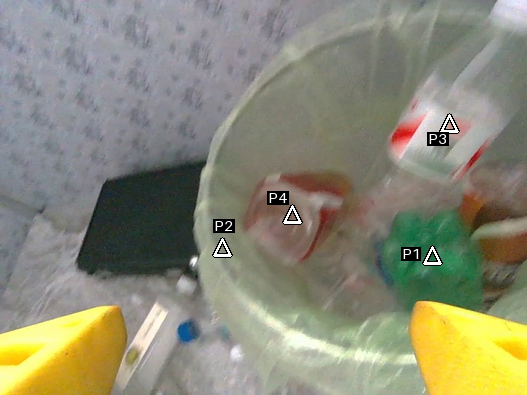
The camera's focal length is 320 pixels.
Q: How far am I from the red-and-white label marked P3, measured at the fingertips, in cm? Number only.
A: 19.5
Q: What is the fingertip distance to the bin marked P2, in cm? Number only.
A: 14.5
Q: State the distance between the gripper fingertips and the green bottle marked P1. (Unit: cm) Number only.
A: 15.1
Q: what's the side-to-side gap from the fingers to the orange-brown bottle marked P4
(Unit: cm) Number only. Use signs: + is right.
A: 2.2
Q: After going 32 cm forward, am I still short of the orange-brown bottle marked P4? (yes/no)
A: no
